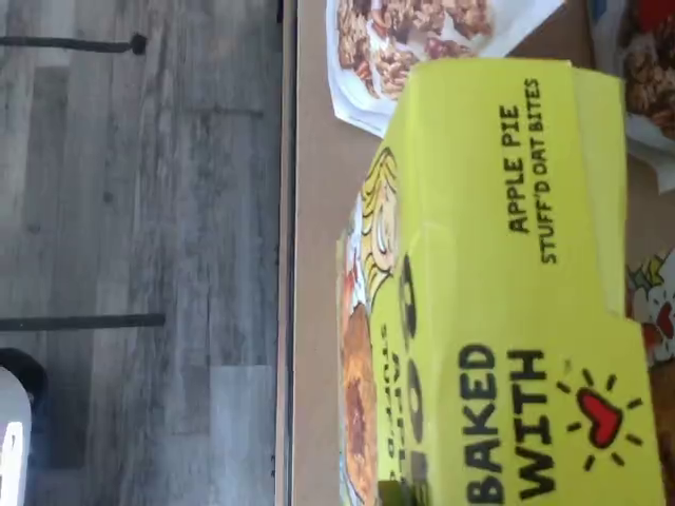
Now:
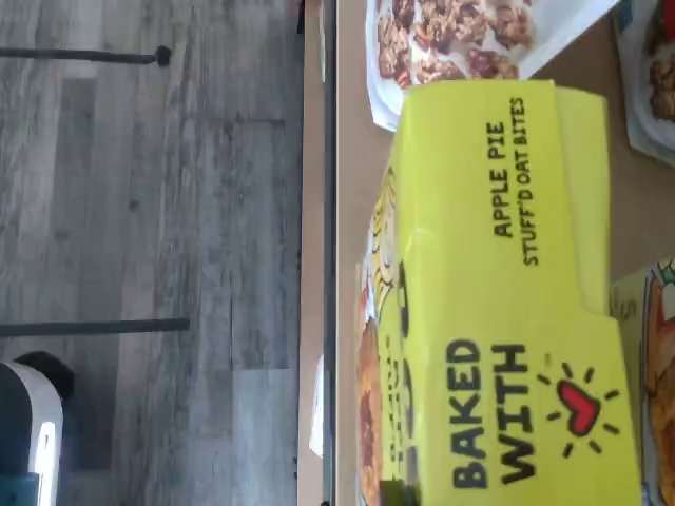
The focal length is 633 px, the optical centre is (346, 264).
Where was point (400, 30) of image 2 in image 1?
[358, 17]
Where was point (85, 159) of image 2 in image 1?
[58, 150]
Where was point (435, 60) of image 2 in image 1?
[393, 50]
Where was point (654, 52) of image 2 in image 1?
[628, 43]
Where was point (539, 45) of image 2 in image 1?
[499, 35]
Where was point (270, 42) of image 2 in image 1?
[249, 31]
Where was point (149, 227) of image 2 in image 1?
[123, 220]
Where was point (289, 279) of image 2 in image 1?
[268, 274]
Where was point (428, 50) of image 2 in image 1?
[386, 39]
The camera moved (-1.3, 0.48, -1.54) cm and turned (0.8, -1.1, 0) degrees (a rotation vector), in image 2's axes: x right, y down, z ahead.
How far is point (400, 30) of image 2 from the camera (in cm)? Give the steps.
In image 1: (358, 17)
Lens distortion: small
With the camera's turn undone = (358, 17) rotated by (-0.8, 1.1, 0) degrees = (370, 27)
Parallax in x = 370 - 400 = -30 px
Pixels from centre = 370 - 346 = 24 px
Depth = (focal length · move right - pixels from centre · move ahead) / parallax = (633 · (-1.3) - 24 · (-1.54)) / (-30) = (-822.9 - (-36.96)) / (-30) = -785.94 / (-30) = 26.2 cm
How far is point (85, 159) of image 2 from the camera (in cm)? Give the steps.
In image 1: (58, 150)
Lens distortion: small
With the camera's turn undone = (58, 150) rotated by (-0.8, 1.1, 0) degrees = (73, 160)
Parallax in x = 73 - 85 = -12 px
Pixels from centre = 73 - 346 = -273 px
Depth = (focal length · move right - pixels from centre · move ahead) / parallax = (633 · (-1.3) - (-273) · (-1.54)) / (-12) = (-822.9 - 420.42) / (-12) = -1243.32 / (-12) = 103.6 cm
